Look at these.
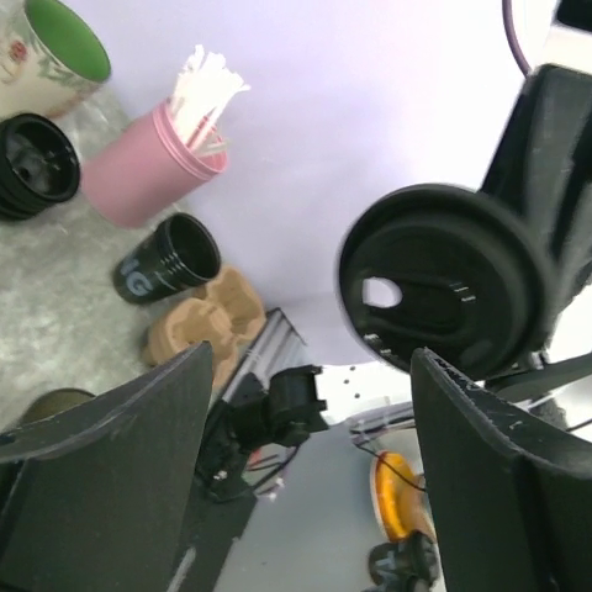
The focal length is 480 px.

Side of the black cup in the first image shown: left.
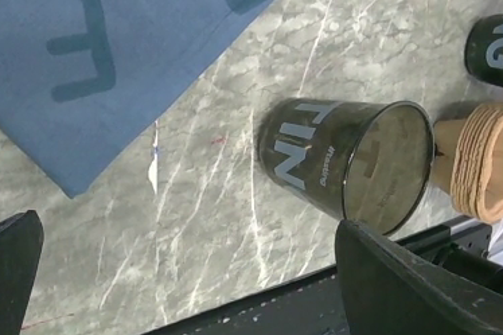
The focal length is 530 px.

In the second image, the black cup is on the right.
